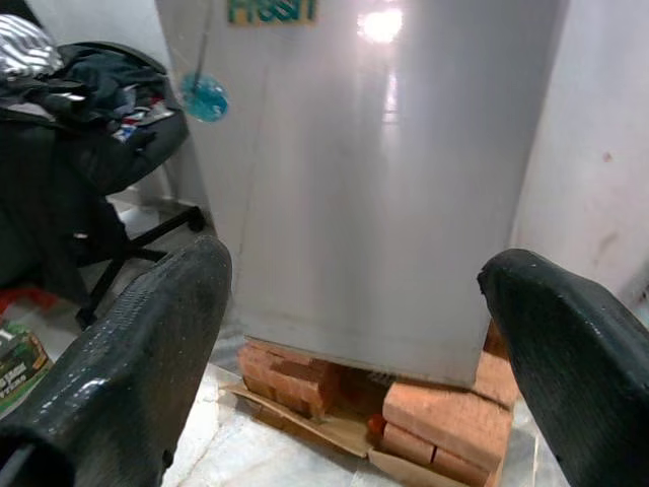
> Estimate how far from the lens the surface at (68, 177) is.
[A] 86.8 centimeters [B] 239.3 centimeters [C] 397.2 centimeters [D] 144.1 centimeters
A
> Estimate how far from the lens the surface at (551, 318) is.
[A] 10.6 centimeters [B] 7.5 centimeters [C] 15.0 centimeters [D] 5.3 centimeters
B
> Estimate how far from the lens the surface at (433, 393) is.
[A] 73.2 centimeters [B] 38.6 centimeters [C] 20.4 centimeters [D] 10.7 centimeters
A
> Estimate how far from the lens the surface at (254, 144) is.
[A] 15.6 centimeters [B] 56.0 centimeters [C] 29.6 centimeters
B
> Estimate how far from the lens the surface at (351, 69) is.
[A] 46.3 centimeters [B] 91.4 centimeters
A
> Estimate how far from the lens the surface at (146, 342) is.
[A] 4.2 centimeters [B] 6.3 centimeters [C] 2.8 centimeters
B
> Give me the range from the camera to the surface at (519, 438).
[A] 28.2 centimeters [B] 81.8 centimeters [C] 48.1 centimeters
B
